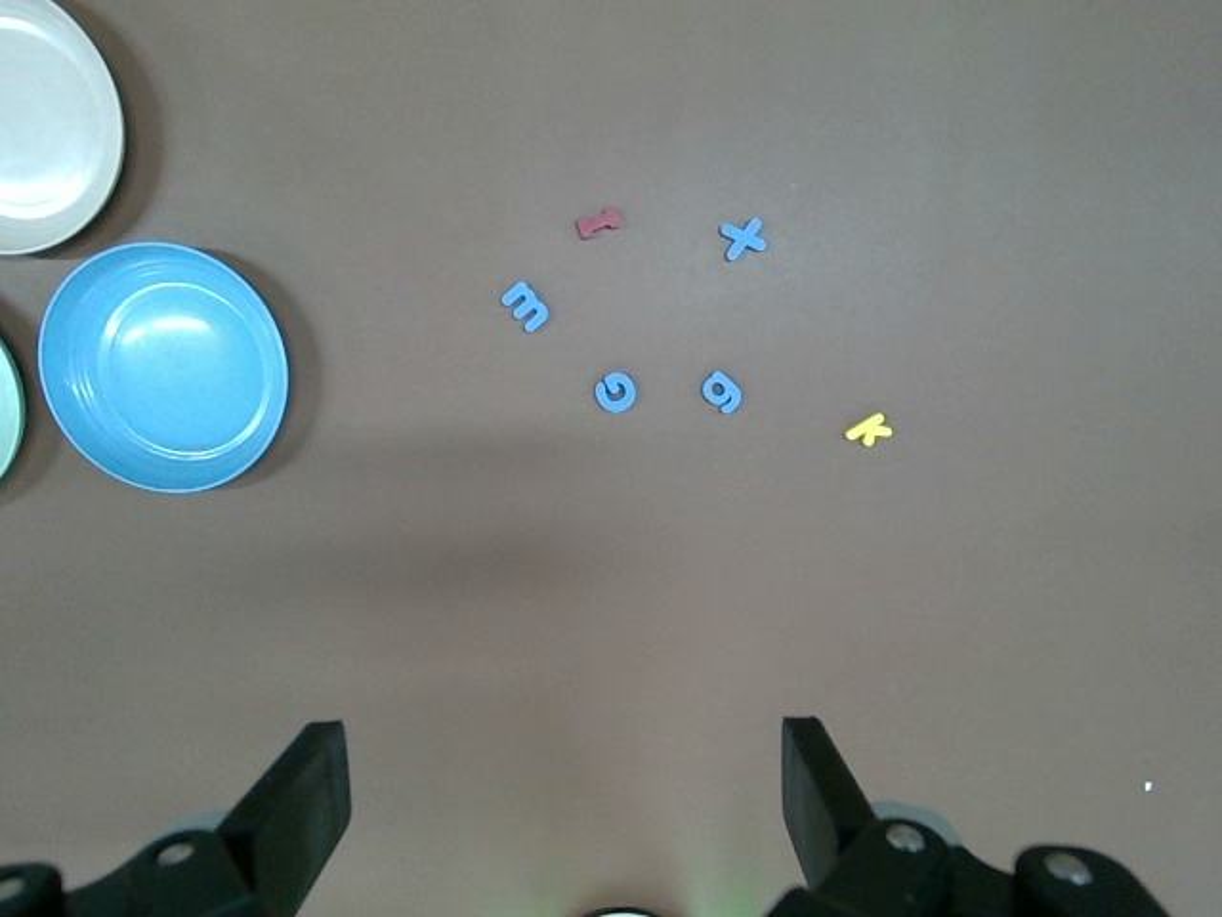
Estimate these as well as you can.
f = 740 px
Operator: how wide the blue plate at [163, 367] is? [cm] Roughly is fine. Just the number.
Robot: 19
